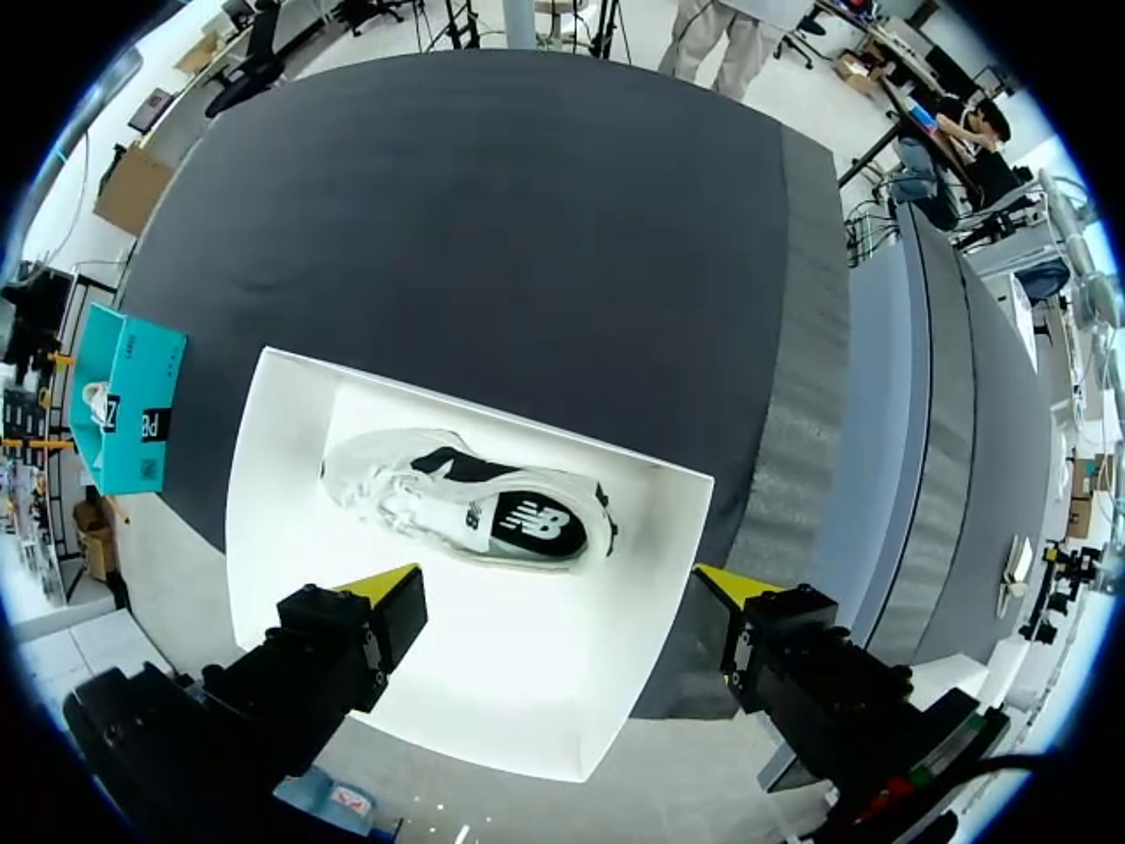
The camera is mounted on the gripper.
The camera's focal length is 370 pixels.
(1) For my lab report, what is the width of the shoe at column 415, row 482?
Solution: 3.2 in
